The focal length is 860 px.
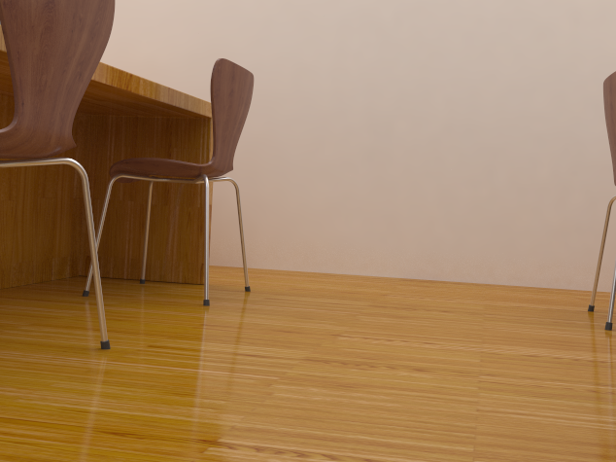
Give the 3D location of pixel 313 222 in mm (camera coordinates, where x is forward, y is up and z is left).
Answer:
(3576, 37, -22)

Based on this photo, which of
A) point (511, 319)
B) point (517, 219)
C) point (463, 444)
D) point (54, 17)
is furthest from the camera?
point (517, 219)

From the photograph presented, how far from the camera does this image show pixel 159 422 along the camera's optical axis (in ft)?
3.79

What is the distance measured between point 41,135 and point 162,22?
2.37 metres

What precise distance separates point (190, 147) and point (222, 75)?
1.72ft

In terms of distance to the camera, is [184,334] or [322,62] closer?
[184,334]

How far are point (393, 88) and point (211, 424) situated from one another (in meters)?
2.52

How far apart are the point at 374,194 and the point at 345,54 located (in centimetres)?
59

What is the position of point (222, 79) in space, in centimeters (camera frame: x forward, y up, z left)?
(240, 43, 24)

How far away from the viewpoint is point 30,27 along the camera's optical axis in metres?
1.34

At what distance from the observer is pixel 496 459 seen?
1.07 meters

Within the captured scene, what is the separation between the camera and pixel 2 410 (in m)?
1.18

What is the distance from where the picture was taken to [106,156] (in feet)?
9.64

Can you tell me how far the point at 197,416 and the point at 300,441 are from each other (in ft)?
0.56

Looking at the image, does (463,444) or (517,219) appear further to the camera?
(517,219)

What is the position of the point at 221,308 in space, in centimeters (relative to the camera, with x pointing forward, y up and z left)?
(231, -21, 23)

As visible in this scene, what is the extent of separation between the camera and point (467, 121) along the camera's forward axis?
3.43m

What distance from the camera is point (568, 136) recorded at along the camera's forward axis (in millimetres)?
3355

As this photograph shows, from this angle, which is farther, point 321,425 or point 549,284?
point 549,284

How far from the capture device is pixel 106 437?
108 cm

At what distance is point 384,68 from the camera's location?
3.50m

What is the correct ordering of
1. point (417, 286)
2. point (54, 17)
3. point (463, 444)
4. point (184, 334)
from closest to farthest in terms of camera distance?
point (463, 444)
point (54, 17)
point (184, 334)
point (417, 286)

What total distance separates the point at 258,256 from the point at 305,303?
1.14 m
